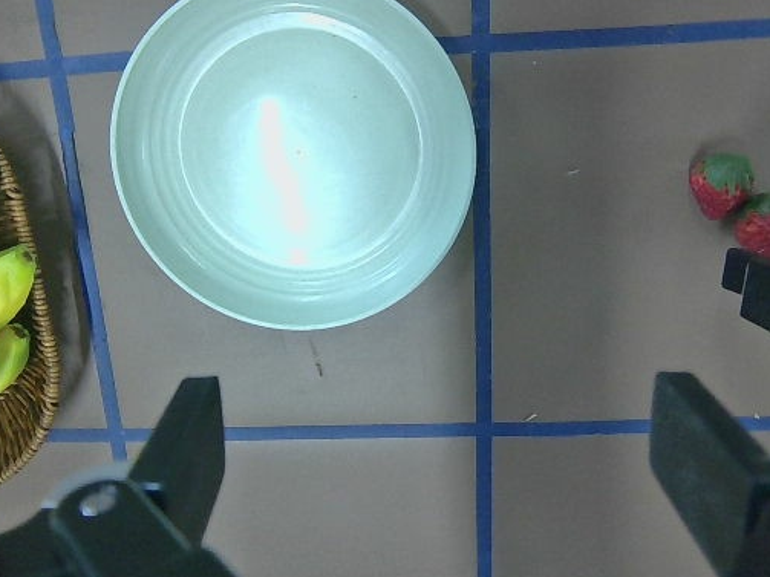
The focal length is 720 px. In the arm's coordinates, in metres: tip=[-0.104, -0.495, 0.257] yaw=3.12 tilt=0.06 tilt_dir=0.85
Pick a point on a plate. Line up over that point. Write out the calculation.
Plate: pixel (296, 155)
Where the gripper would land: (431, 180)
Gap right in the image ≈ -0.074 m
Gap up in the image ≈ 0.012 m
Image right, in the arm's axes = (cos(yaw), sin(yaw)) = (cos(3.12), sin(3.12)) = (-1.000, 0.022)
Image up, in the arm's axes = (-sin(yaw), cos(yaw)) = (-0.022, -1.000)
Move = gap right × image right + gap up × image up = -0.074 × (-1.000, 0.022) + 0.012 × (-0.022, -1.000) = (0.074, -0.014) m
Target = tip + move = (-0.104, -0.495) + (0.074, -0.014) = (-0.030, -0.509) m
Distance to move = √(0.074² + (-0.014)²) = 0.075 m
Lined up before the move (within 0.02 m)? 0.075 ≥ 0.02, so no
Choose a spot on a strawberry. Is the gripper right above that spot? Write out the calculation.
Strawberry: pixel (767, 224)
Where the gripper would land: (431, 180)
Gap right in the image ≈ 0.180 m
Gap up in the image ≈ -0.024 m
Image right, in the arm's axes = (cos(yaw), sin(yaw)) = (cos(3.12), sin(3.12)) = (-1.000, 0.022)
Image up, in the arm's axes = (-sin(yaw), cos(yaw)) = (-0.022, -1.000)
Move = gap right × image right + gap up × image up = 0.180 × (-1.000, 0.022) + (-0.024) × (-0.022, -1.000) = (-0.179, 0.028) m
Target = tip + move = (-0.104, -0.495) + (-0.179, 0.028) = (-0.283, -0.467) m
Distance to move = √((-0.179)² + 0.028²) = 0.181 m
Lined up (within 0.02 m)? 0.181 ≥ 0.02, so no
